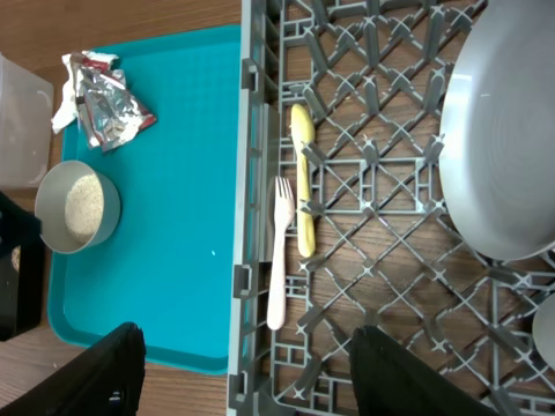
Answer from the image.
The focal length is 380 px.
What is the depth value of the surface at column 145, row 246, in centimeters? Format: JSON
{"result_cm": 47.4}

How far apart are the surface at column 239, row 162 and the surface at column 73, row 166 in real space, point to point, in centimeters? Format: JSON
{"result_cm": 27.9}

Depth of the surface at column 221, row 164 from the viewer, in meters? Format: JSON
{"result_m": 0.452}

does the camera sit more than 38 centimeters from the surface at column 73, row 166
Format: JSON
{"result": true}

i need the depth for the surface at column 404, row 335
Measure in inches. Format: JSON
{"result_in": 14.6}

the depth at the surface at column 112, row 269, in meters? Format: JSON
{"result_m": 0.486}

